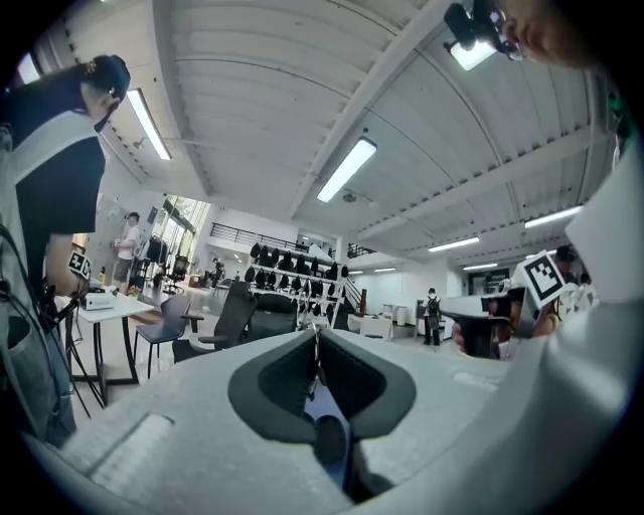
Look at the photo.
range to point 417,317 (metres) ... 4.3
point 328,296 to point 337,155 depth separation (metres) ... 1.3
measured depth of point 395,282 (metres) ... 5.6
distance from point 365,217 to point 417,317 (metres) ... 3.8
